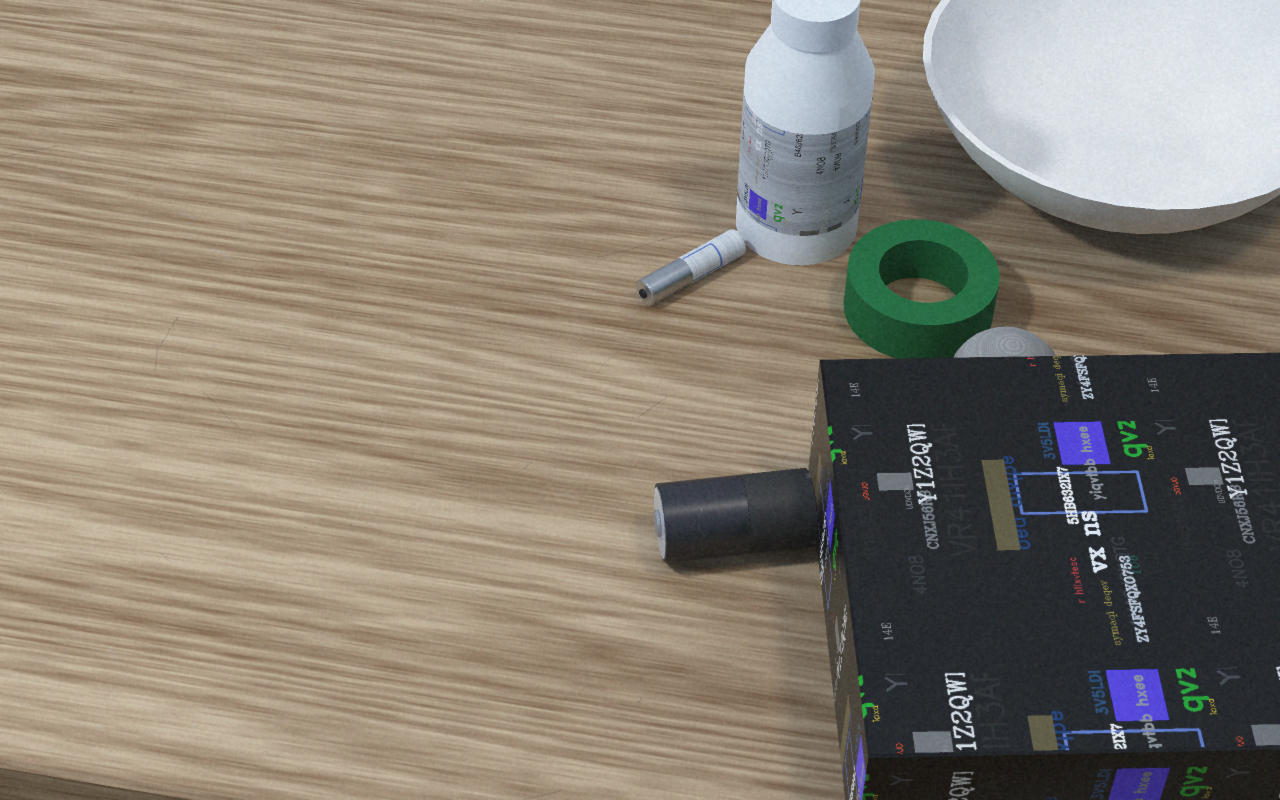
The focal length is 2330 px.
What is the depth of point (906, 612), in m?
0.68
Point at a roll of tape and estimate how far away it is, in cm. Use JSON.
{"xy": [923, 259], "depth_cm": 84.8}
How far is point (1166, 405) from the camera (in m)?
0.74
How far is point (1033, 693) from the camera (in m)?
0.66
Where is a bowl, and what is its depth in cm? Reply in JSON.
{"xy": [1115, 105], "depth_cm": 91.7}
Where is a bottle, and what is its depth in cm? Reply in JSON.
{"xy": [804, 132], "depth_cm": 81.2}
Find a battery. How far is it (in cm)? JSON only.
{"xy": [690, 267], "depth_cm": 84.4}
